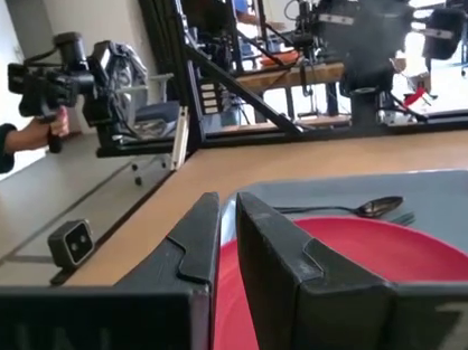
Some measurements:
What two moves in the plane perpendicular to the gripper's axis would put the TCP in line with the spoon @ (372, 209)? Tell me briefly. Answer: Go 0.202 metres to the right and 0.167 metres down.
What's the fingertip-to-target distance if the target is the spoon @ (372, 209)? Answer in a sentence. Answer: The gap from the gripper tips to the spoon @ (372, 209) is around 0.398 metres.
